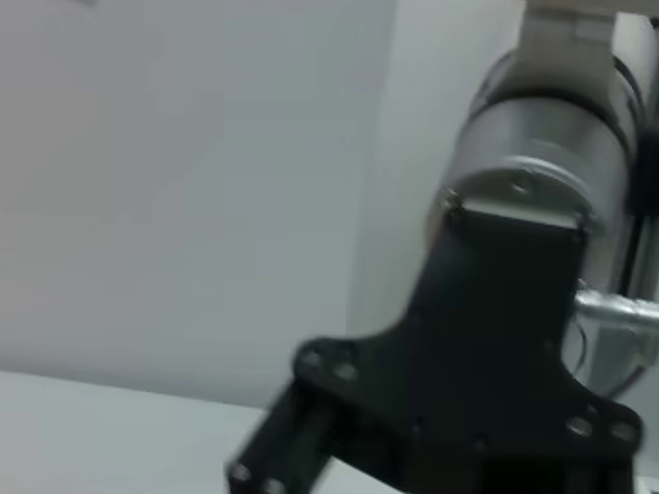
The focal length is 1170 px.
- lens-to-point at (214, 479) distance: 66.4 cm.
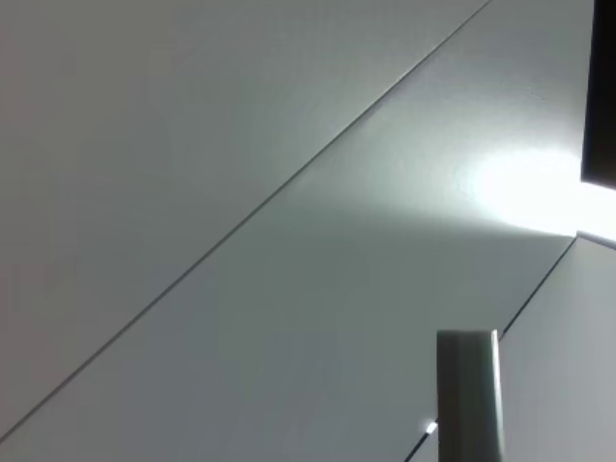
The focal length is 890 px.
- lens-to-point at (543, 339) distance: 103.2 cm.
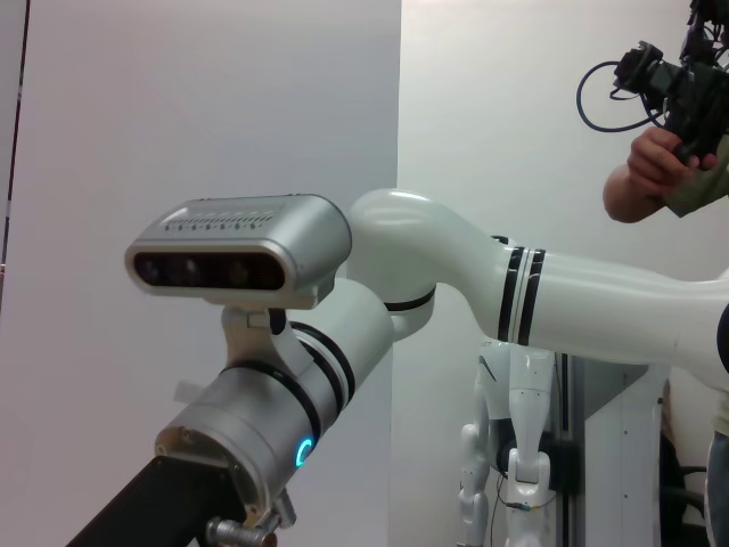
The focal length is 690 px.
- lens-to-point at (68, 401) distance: 69.6 cm.
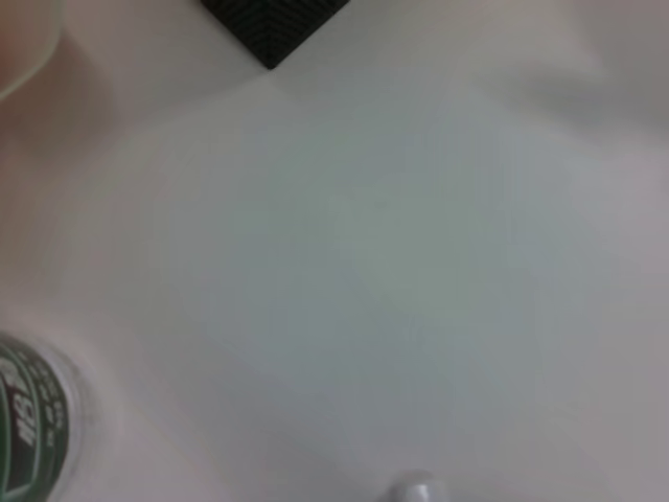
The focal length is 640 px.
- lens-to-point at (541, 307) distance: 21.9 cm.
